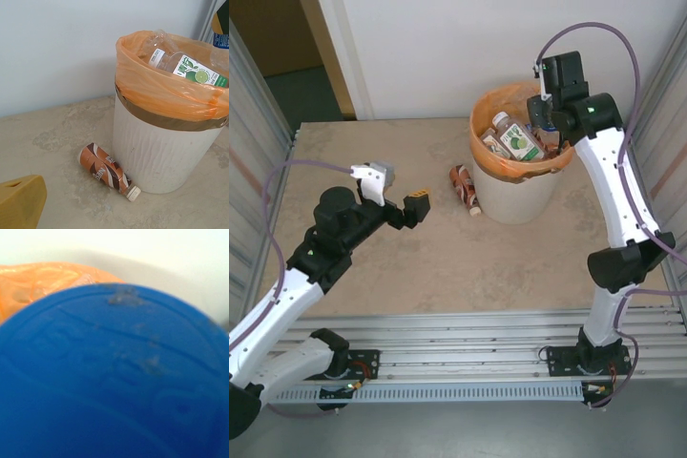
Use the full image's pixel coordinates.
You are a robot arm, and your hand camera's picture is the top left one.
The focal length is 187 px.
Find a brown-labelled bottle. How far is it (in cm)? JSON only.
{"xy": [106, 169], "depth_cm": 41.2}
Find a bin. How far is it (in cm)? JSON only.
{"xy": [165, 148], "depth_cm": 33.7}
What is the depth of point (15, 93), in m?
0.56
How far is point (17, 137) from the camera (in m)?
0.50
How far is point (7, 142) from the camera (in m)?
0.48
